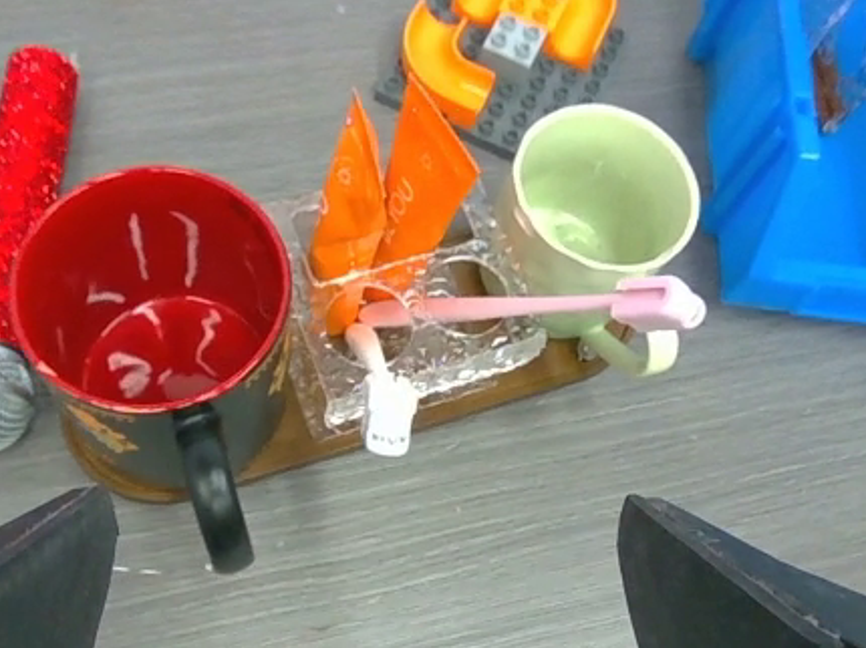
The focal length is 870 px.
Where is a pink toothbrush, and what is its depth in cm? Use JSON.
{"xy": [653, 302], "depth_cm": 30.7}
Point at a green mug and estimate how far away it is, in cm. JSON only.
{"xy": [601, 196], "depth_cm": 44.8}
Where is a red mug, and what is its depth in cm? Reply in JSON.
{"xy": [150, 268], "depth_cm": 40.1}
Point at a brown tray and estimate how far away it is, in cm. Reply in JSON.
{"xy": [558, 373], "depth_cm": 45.6}
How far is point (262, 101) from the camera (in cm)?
52.9
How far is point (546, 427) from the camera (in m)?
0.472
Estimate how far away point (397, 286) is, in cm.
37.4
